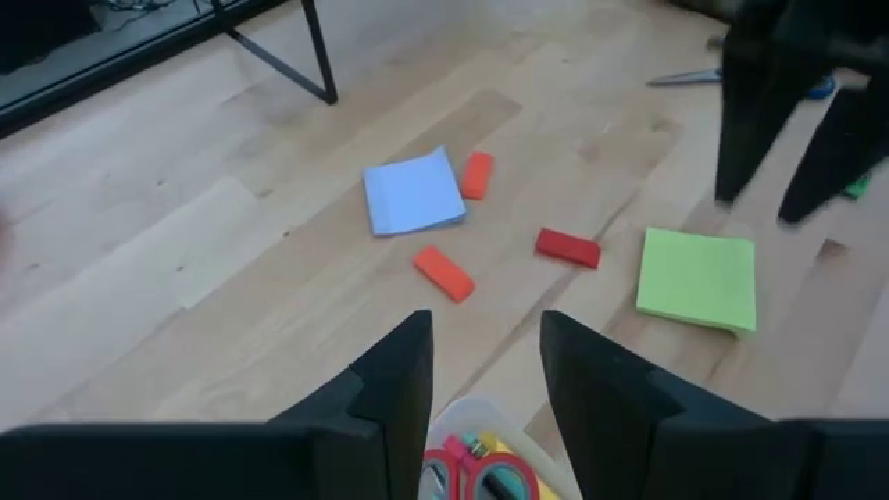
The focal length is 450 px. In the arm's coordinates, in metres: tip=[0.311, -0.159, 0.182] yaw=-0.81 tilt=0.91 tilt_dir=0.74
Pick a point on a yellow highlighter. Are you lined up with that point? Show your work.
Yellow highlighter: at (495, 445)
Where the gripper would land, going straight down: (458, 449)
Error right in the image ≈ 0.023 m
Error up in the image ≈ 0.003 m
Image right, in the arm's axes = (cos(yaw), sin(yaw)) = (cos(-0.81), sin(-0.81)) = (0.689, -0.724)
Image up, in the arm's axes = (-sin(yaw), cos(yaw)) = (0.724, 0.689)
Move = error right * image right + error up * image up = 0.023 * (0.689, -0.724) + 0.003 * (0.724, 0.689) = (0.018, -0.015) m
Goal = tip + move = (0.311, -0.159) + (0.018, -0.015) = (0.329, -0.174) m
Distance to move = sqrt(0.018^2 + (-0.015)^2) = 0.023 m
Lined up (within 0.02 m)? 0.023 >= 0.02, so no
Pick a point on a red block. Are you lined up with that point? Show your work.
Red block: at (560, 245)
Where the gripper would land, going straight down: (458, 449)
Error right in the image ≈ 0.082 m
Error up in the image ≈ 0.150 m
Image right, in the arm's axes = (cos(yaw), sin(yaw)) = (cos(-0.81), sin(-0.81)) = (0.689, -0.724)
Image up, in the arm's axes = (-sin(yaw), cos(yaw)) = (0.724, 0.689)
Move = error right * image right + error up * image up = 0.082 * (0.689, -0.724) + 0.150 * (0.724, 0.689) = (0.165, 0.044) m
Goal = tip + move = (0.311, -0.159) + (0.165, 0.044) = (0.476, -0.115) m
Distance to move = sqrt(0.165^2 + 0.044^2) = 0.171 m
Lined up (within 0.02 m)? 0.171 >= 0.02, so no
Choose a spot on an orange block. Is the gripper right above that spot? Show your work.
Orange block: at (442, 271)
Where the gripper would land, going straight down: (458, 449)
Error right in the image ≈ -0.009 m
Error up in the image ≈ 0.126 m
Image right, in the arm's axes = (cos(yaw), sin(yaw)) = (cos(-0.81), sin(-0.81)) = (0.689, -0.724)
Image up, in the arm's axes = (-sin(yaw), cos(yaw)) = (0.724, 0.689)
Move = error right * image right + error up * image up = -0.009 * (0.689, -0.724) + 0.126 * (0.724, 0.689) = (0.085, 0.093) m
Goal = tip + move = (0.311, -0.159) + (0.085, 0.093) = (0.396, -0.066) m
Distance to move = sqrt(0.085^2 + 0.093^2) = 0.126 m
Lined up (within 0.02 m)? 0.126 >= 0.02, so no
